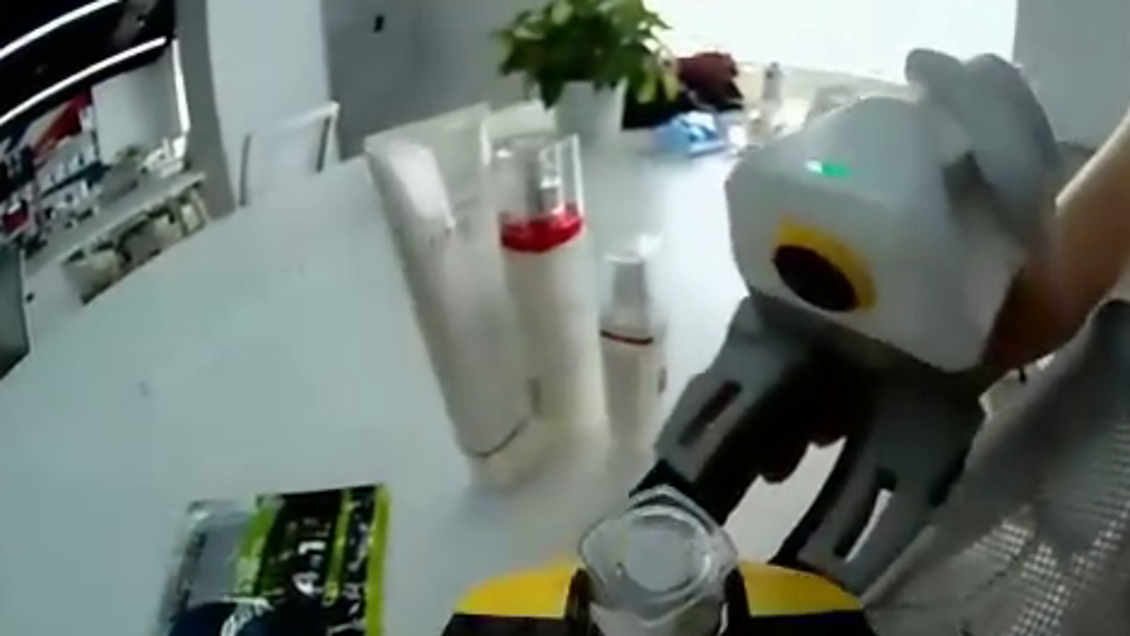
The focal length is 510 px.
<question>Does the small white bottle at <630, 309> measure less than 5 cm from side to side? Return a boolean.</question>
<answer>true</answer>
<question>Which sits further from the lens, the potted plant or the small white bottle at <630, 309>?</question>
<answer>potted plant</answer>
